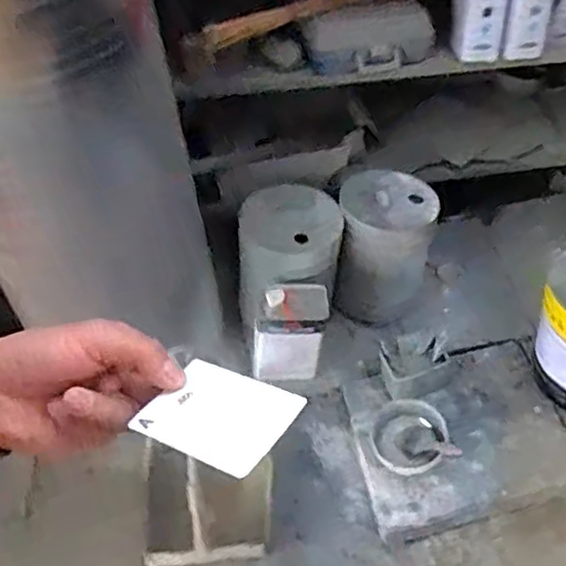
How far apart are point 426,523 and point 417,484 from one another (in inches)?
3.24

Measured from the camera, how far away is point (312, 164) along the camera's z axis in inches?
69.75

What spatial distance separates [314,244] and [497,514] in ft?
2.480

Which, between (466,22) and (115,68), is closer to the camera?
(115,68)

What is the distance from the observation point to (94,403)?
1.201 ft

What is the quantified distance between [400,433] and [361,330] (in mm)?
419

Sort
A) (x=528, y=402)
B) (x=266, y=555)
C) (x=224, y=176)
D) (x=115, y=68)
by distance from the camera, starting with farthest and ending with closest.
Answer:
(x=224, y=176) → (x=528, y=402) → (x=266, y=555) → (x=115, y=68)

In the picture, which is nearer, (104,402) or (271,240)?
(104,402)

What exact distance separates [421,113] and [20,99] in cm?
147.4

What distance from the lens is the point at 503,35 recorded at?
1457 millimetres

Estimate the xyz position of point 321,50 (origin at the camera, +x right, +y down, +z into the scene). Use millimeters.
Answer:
(98, -580, 1475)

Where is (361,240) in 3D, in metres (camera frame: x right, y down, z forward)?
(0.213, -0.116, 1.627)

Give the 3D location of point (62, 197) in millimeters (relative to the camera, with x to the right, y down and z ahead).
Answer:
(-431, -175, 1259)

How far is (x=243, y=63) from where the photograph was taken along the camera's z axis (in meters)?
1.506

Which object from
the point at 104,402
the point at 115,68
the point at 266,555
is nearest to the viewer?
the point at 104,402

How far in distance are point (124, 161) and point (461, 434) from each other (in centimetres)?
101.4

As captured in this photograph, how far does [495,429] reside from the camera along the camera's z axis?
153.0 centimetres

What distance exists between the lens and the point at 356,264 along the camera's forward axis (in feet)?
5.489

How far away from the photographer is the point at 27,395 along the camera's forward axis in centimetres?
37.0

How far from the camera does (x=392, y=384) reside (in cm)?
154.1

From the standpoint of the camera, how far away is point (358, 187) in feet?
5.711

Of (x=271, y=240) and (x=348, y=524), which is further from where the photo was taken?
(x=271, y=240)

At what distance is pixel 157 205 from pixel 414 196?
0.697 m
